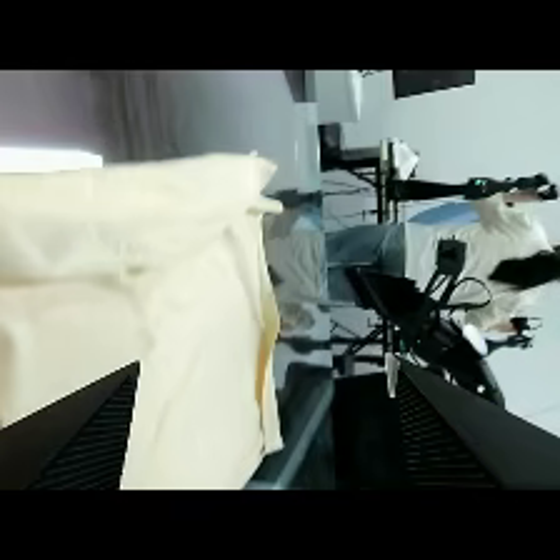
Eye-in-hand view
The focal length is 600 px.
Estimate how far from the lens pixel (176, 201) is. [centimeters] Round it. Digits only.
55
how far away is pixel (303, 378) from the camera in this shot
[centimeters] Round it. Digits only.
109
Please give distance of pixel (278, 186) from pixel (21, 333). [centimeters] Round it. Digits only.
62
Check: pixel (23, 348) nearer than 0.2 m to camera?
nope
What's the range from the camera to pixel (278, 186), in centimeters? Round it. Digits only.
91
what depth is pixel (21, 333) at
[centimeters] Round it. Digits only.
34
